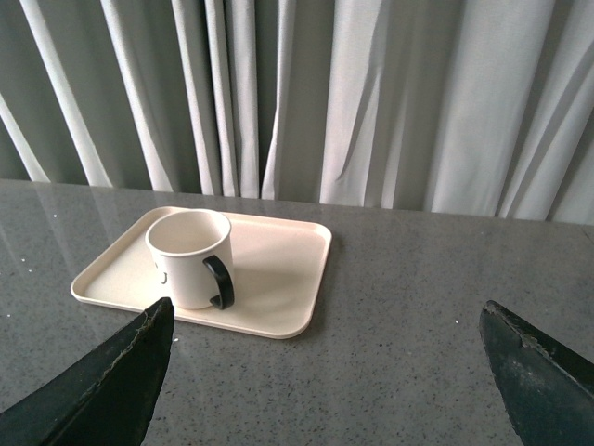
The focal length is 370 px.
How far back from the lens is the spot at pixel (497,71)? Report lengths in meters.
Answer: 0.473 meters
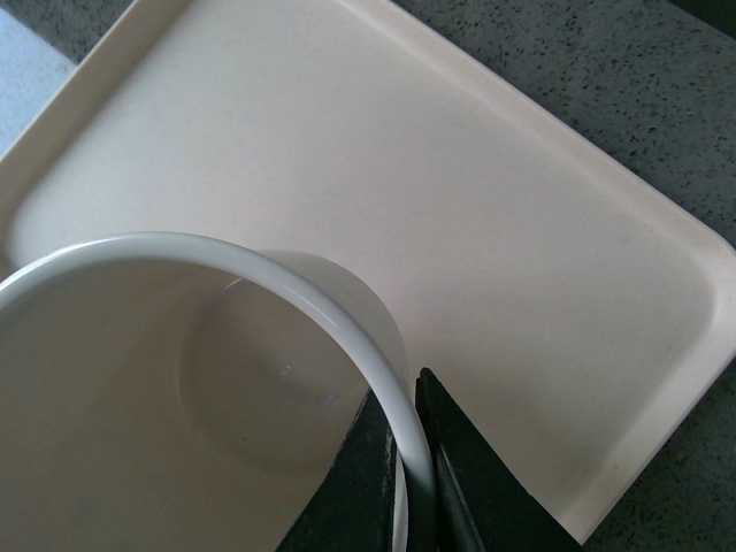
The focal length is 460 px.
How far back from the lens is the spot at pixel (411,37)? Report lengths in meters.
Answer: 0.216 meters
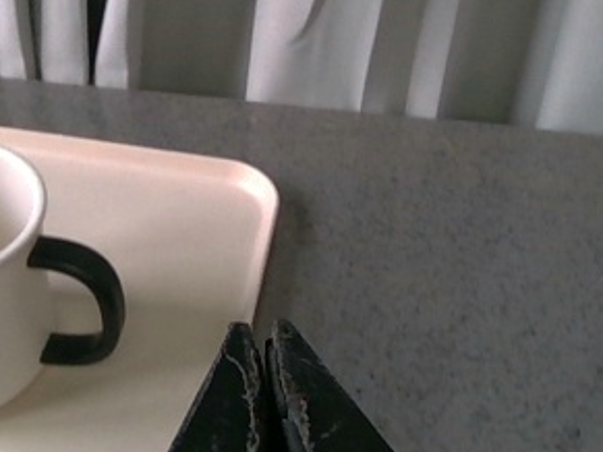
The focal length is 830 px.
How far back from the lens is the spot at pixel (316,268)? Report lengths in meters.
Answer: 0.438 meters
